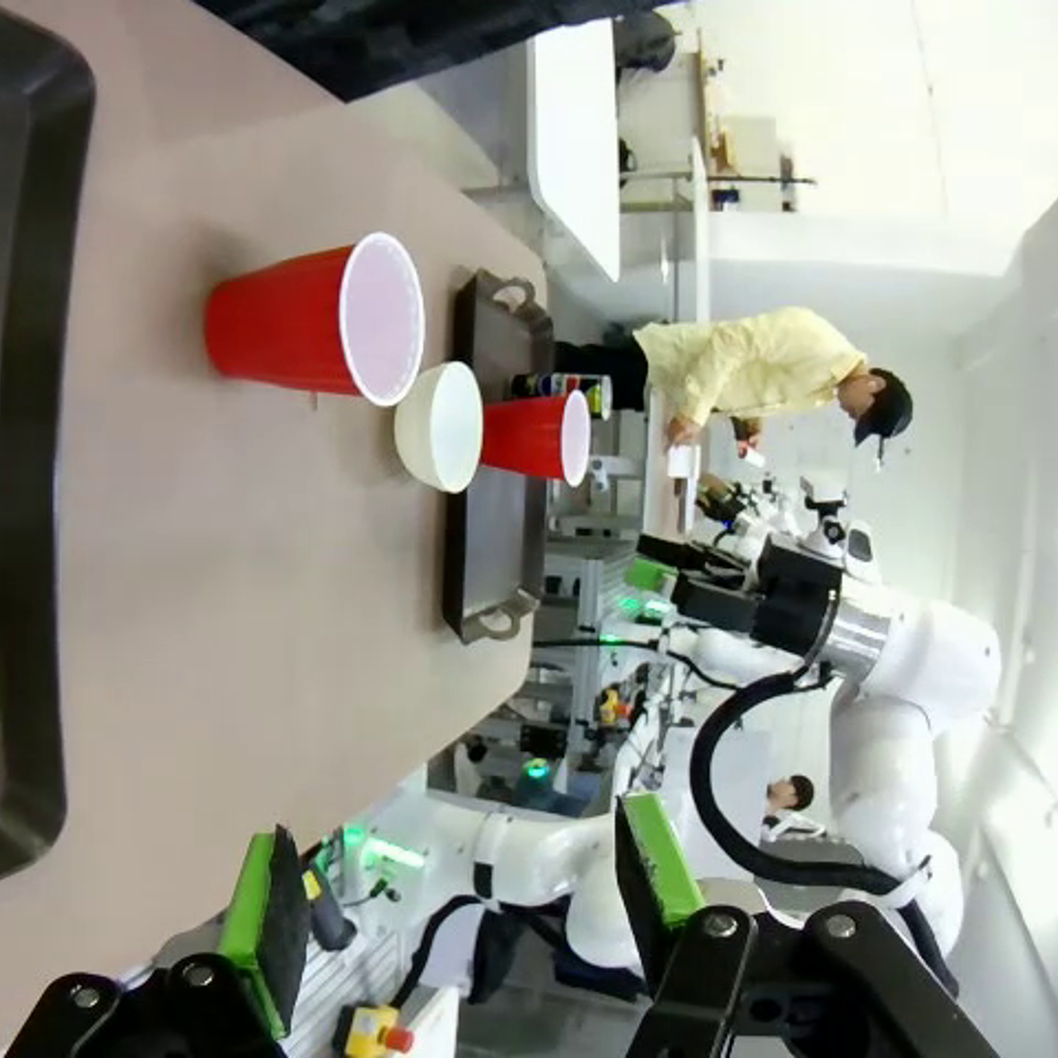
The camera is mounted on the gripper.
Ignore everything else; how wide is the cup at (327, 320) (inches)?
Around 3.1 in.
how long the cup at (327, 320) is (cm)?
Around 12.8 cm.
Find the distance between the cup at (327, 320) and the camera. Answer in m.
Around 0.400 m.
